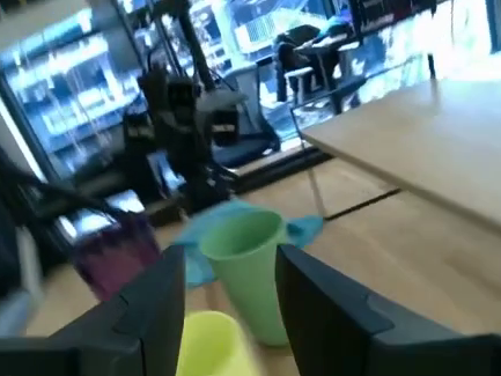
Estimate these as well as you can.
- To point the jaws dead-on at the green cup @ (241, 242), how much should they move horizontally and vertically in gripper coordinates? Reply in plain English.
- To center the green cup @ (241, 242) on the tool axis, the gripper moves 3.3 cm to the right and 13.6 cm down.
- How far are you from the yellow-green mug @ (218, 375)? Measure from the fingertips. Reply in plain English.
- Right now, the yellow-green mug @ (218, 375) is 18.9 cm from the gripper tips.
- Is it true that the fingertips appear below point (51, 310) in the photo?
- No.
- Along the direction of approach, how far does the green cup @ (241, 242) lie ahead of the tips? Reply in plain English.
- The axial distance from the jaws to the green cup @ (241, 242) is 26.9 cm.
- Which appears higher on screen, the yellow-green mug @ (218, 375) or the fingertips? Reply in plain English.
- In the image, the fingertips appear higher than the yellow-green mug @ (218, 375).
